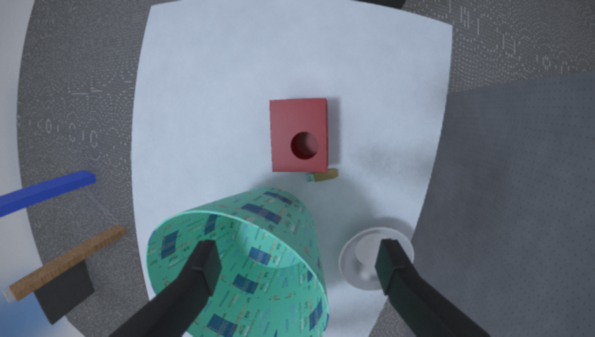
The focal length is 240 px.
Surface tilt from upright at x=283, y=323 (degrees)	9 deg
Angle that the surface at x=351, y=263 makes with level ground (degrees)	47 deg
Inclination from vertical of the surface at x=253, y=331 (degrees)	9 deg
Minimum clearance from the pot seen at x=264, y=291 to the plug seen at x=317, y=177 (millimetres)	32 mm
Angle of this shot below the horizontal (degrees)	75 deg
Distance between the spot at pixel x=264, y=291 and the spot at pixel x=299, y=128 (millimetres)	277 mm
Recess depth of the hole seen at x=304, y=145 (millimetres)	47 mm
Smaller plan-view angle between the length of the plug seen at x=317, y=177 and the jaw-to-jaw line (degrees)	13 deg
